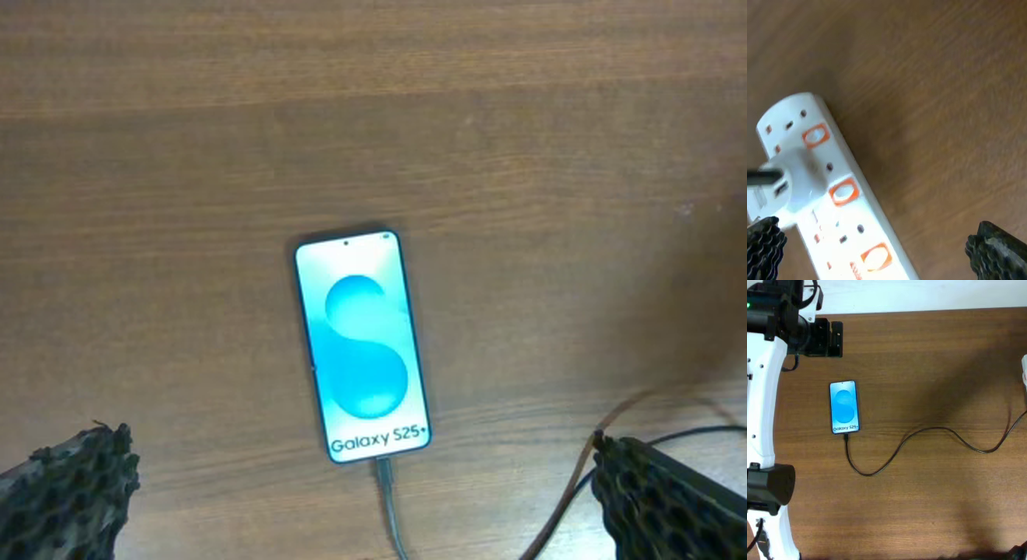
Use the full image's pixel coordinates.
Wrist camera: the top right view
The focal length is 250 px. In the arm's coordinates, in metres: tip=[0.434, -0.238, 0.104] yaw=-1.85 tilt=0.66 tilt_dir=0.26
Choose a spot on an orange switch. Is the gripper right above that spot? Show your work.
Orange switch: at (843, 190)
Going straight down, the gripper lands at: (933, 200)
Offset right in the picture ≈ -0.066 m
Offset up in the picture ≈ 0.007 m
Picture right, in the arm's axes = (cos(yaw), sin(yaw)) = (cos(-1.85), sin(-1.85)) = (-0.276, -0.961)
Picture up, in the arm's axes = (-sin(yaw), cos(yaw)) = (0.961, -0.276)
Move = offset right × picture right + offset up × picture up = -0.066 × (-0.276, -0.961) + 0.007 × (0.961, -0.276) = (0.025, 0.061) m
Goal = tip + move = (0.434, -0.238) + (0.025, 0.061) = (0.459, -0.177) m
Distance to move = √(0.025² + 0.061²) = 0.066 m
Lined up (within 0.02 m)? 0.066 ≥ 0.02, so no
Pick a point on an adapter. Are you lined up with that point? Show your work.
Adapter: at (792, 178)
Going straight down, the gripper lands at: (933, 200)
Offset right in the picture ≈ -0.087 m
Offset up in the picture ≈ 0.018 m
Picture right, in the arm's axes = (cos(yaw), sin(yaw)) = (cos(-1.85), sin(-1.85)) = (-0.276, -0.961)
Picture up, in the arm's axes = (-sin(yaw), cos(yaw)) = (0.961, -0.276)
Move = offset right × picture right + offset up × picture up = -0.087 × (-0.276, -0.961) + 0.018 × (0.961, -0.276) = (0.041, 0.079) m
Goal = tip + move = (0.434, -0.238) + (0.041, 0.079) = (0.475, -0.159) m
Distance to move = √(0.041² + 0.079²) = 0.089 m
Lined up (within 0.02 m)? 0.089 ≥ 0.02, so no
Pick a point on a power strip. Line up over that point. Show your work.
Power strip: at (798, 117)
Going straight down, the gripper lands at: (933, 200)
Offset right in the picture ≈ -0.114 m
Offset up in the picture ≈ 0.070 m
Picture right, in the arm's axes = (cos(yaw), sin(yaw)) = (cos(-1.85), sin(-1.85)) = (-0.276, -0.961)
Picture up, in the arm's axes = (-sin(yaw), cos(yaw)) = (0.961, -0.276)
Move = offset right × picture right + offset up × picture up = -0.114 × (-0.276, -0.961) + 0.070 × (0.961, -0.276) = (0.099, 0.090) m
Goal = tip + move = (0.434, -0.238) + (0.099, 0.090) = (0.533, -0.148) m
Distance to move = √(0.099² + 0.090²) = 0.134 m
Lined up to begin with (within 0.02 m)? 0.134 ≥ 0.02, so no
